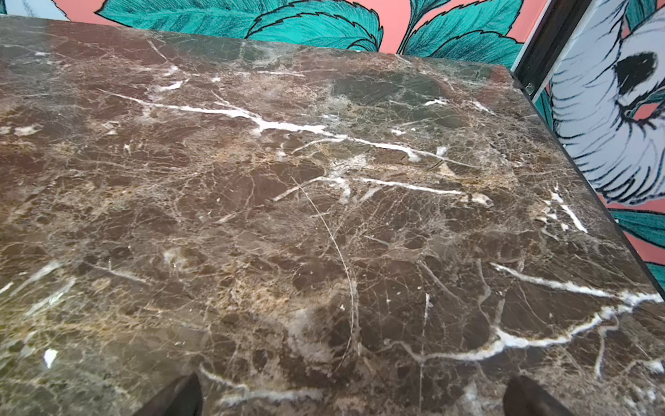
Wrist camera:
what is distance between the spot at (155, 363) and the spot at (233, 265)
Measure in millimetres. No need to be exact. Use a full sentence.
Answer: The vector from the spot at (155, 363) to the spot at (233, 265) has a length of 57 mm.
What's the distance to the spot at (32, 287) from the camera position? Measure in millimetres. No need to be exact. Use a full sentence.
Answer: From the viewpoint of this photo, the spot at (32, 287) is 169 mm away.
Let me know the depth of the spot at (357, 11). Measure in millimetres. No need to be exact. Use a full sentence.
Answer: In camera coordinates, the spot at (357, 11) has a depth of 366 mm.
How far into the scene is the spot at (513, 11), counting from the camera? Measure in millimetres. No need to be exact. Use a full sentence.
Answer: The picture puts the spot at (513, 11) at a depth of 367 mm.
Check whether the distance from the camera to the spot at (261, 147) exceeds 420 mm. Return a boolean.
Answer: False
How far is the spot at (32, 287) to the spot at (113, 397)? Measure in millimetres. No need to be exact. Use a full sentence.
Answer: Measured in 3D, the distance from the spot at (32, 287) to the spot at (113, 397) is 77 mm.
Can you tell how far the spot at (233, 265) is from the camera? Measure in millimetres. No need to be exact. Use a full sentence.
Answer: The distance between the lens and the spot at (233, 265) is 184 mm.
